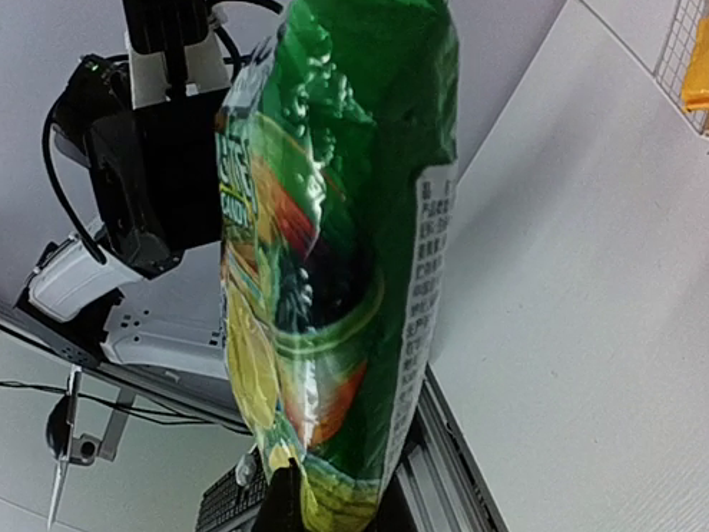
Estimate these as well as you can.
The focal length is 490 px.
Out of the spot at (497, 76) and the bag at pixel (344, 208), which is closer in?
Answer:
bag at pixel (344, 208)
the depth at the spot at (652, 519), in cm? Leave out the unit.
Answer:
24.8
Tell me which of the spot at (129, 370) and the spot at (622, 471) is more distant from the lens.
Answer:
spot at (129, 370)
Tell me the distance between the camera and the spot at (489, 96). Measure in cm. Leave out the unit.
Answer:
63.0
Which is more close to camera, the spot at (20, 198) or the spot at (650, 354)?
Answer:
spot at (650, 354)
Distance from the spot at (652, 519) to the bag at pixel (344, 208), in cm? Leave out the unit.
Answer:
32.2
